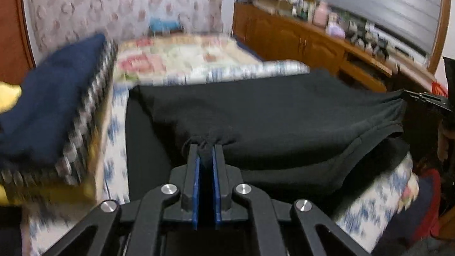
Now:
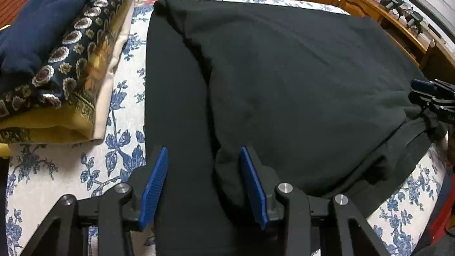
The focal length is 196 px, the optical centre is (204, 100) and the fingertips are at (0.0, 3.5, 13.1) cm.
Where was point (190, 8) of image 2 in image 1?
[157, 94]
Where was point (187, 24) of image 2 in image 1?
[155, 108]
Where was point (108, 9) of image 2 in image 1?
[95, 105]
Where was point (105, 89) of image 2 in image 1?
[99, 167]
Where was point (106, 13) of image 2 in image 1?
[94, 109]
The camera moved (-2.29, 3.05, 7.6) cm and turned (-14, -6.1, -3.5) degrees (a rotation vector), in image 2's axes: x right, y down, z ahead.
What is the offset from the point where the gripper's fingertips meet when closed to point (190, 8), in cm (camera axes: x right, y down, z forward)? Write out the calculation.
Match in image 1: (157, 94)
Lens distortion: too large to triangulate
Estimated depth ≈ 23.3 cm
Right of the camera ≈ -1.8 cm
Down from the camera ≈ -11.8 cm
Offset = (right, down, depth) − fingertips = (-1.8, -11.8, 23.3) − (0.0, 3.5, 13.1) = (-1.8, -15.3, 10.2) cm
Would closing now pinch that exact spot? no
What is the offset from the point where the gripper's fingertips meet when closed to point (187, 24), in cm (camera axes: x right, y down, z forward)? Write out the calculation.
Match in image 1: (155, 108)
Lens distortion: too large to triangulate
Estimated depth ≈ 21.4 cm
Right of the camera ≈ -2.0 cm
Down from the camera ≈ -8.7 cm
Offset = (right, down, depth) − fingertips = (-2.0, -8.7, 21.4) − (0.0, 3.5, 13.1) = (-2.0, -12.2, 8.3) cm
Would closing now pinch that exact spot? no
